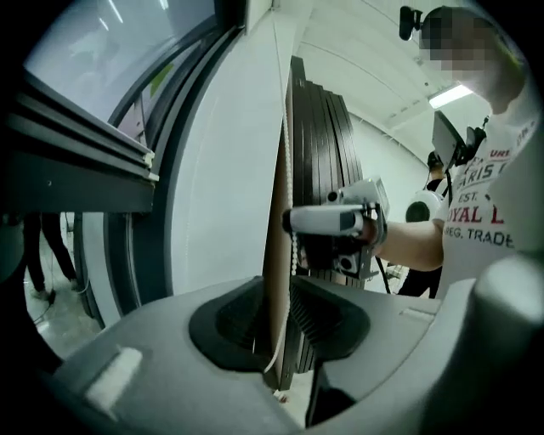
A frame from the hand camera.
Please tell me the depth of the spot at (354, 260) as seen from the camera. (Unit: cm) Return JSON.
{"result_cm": 15.6}

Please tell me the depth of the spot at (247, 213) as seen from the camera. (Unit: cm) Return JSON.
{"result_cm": 30.3}

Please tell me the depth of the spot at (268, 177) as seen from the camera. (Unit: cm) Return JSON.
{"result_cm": 30.9}

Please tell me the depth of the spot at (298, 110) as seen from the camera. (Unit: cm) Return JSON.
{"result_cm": 36.7}

